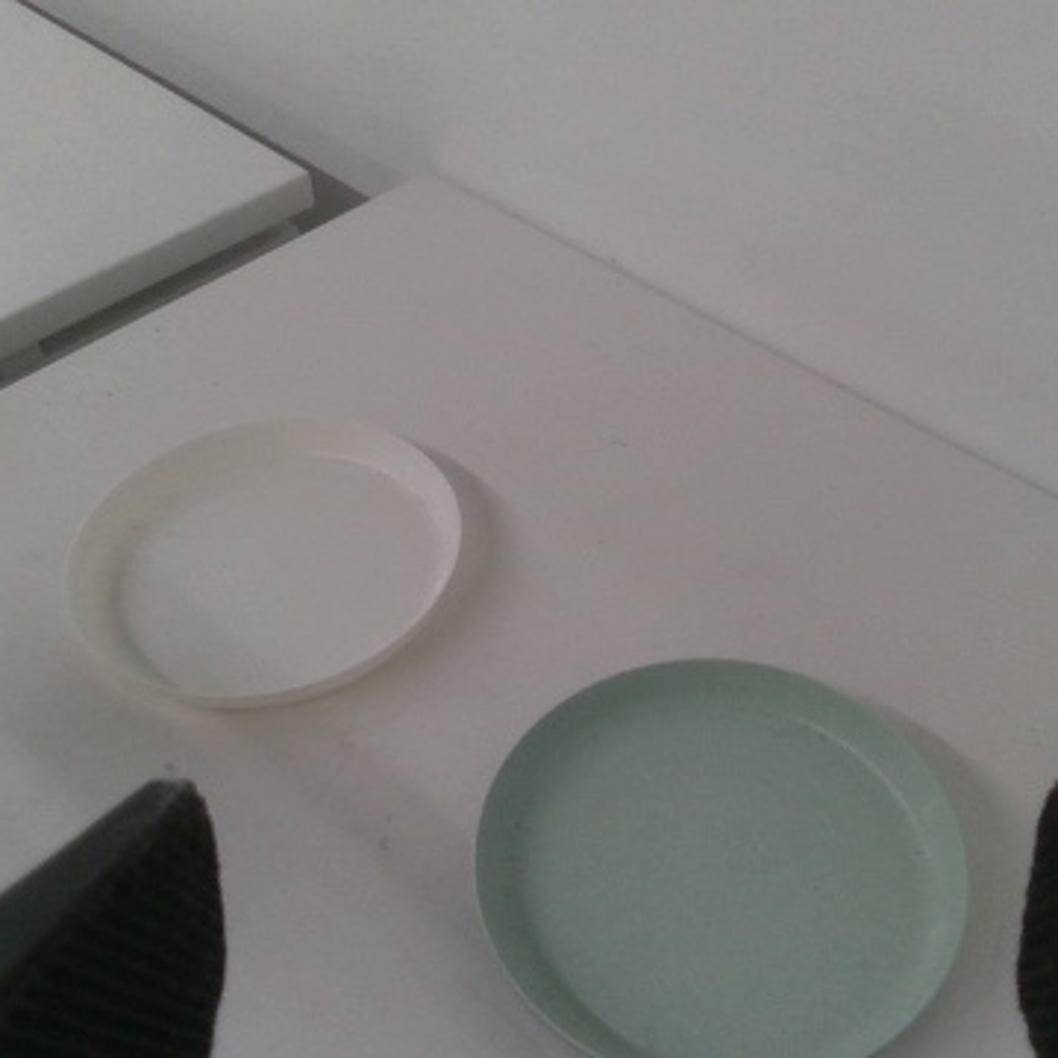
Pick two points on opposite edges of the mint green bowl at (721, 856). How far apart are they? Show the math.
Actual size ≈ 18.8 cm
Edges: (477, 859), (965, 859)
Apparent size = 965 − 477 = 488 px
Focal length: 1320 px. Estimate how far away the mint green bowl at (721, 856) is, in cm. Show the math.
Depth = focal length × actual size / apparent size = 1320 × 18.8 / 488 = 50.9 cm
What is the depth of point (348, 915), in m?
0.512
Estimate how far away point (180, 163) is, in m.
0.937
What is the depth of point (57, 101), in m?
1.009
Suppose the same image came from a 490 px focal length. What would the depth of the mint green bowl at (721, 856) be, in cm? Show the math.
Depth = focal length × actual size / apparent size = 490 × 18.8 / 488 = 18.9 cm
